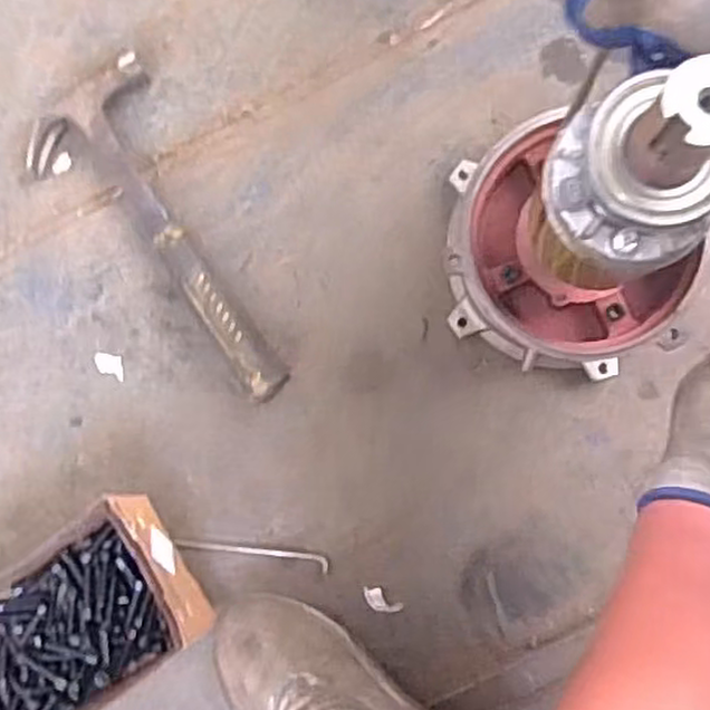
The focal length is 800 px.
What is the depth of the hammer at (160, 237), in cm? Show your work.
Edges: (99, 70), (257, 401)
True size parallel to the image plane ≈ 31.8 cm
Apparent size = √((257 − 99)² + (401 − 70)²) = 367 px
Depth = focal length × true size ÷ apparent size = 800 × 31.8 ÷ 367 = 69.3 cm
